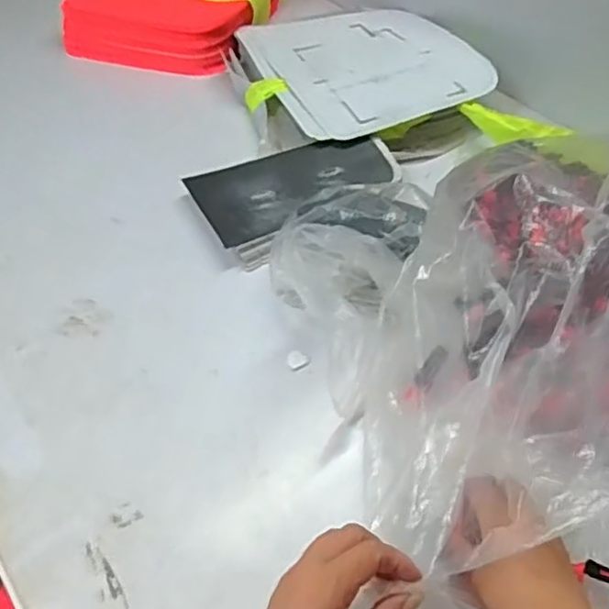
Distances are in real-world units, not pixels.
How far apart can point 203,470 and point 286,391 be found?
0.109 metres

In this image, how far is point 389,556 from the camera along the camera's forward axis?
0.401m

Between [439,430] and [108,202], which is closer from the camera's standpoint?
[439,430]

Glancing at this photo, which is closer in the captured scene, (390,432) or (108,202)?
(390,432)

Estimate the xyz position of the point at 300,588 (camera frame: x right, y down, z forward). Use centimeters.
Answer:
(-0.3, 17.3, 38.4)

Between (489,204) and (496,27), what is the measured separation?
53.6 cm

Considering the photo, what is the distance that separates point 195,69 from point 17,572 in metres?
0.756

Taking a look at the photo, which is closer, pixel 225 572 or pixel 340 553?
pixel 340 553

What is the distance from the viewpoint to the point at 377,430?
0.544 metres

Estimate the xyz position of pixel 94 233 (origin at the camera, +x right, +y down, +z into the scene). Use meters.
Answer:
(-0.244, -0.083, 0.731)

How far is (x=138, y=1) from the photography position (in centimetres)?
97.9

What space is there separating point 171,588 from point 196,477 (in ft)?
0.300

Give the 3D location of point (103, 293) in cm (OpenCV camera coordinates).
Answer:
(-21.7, -1.1, 67.8)

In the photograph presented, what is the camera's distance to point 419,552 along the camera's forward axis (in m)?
0.426

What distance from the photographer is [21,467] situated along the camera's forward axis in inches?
21.61

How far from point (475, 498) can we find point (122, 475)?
0.294 metres

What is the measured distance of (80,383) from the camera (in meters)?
0.607

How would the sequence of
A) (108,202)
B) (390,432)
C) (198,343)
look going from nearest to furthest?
(390,432) → (198,343) → (108,202)

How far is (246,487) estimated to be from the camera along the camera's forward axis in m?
0.541

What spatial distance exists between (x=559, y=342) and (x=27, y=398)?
47.8 cm

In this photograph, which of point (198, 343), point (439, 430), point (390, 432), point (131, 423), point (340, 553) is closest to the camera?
point (340, 553)

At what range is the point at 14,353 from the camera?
2.052 ft

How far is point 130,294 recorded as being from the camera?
0.679 m
